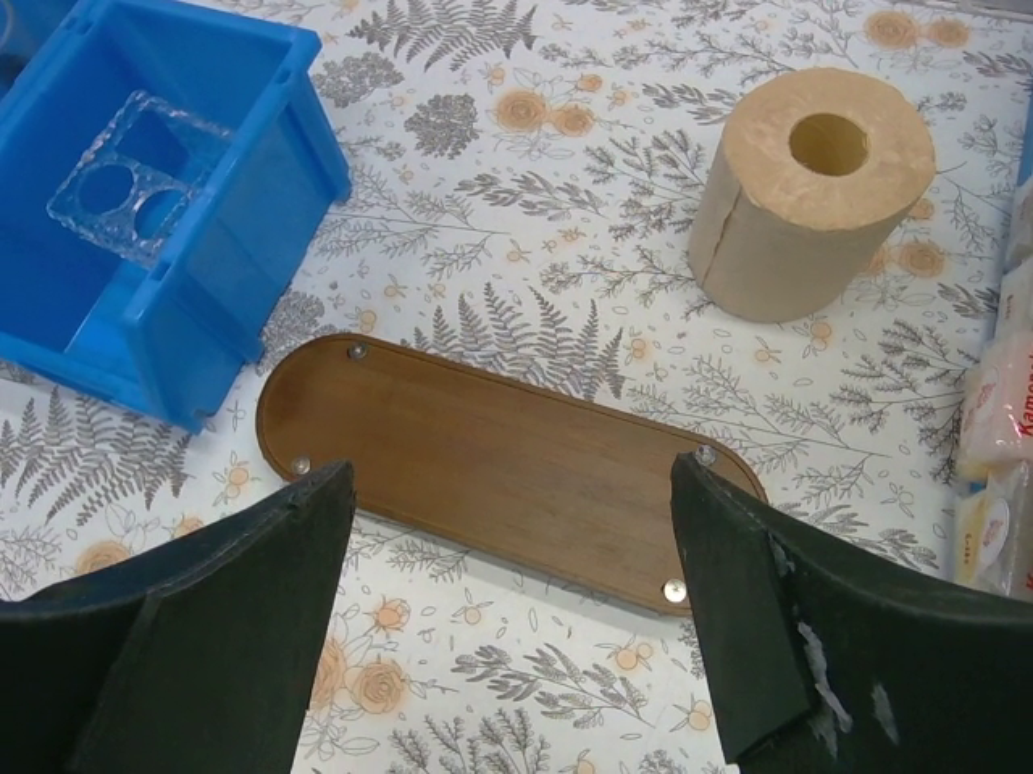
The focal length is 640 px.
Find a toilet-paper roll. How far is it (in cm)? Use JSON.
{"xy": [827, 157], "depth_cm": 34.4}
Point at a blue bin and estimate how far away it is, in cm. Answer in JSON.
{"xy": [152, 331], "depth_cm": 32.5}
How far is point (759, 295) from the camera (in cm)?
38.1
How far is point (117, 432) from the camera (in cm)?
41.7
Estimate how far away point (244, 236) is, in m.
0.378
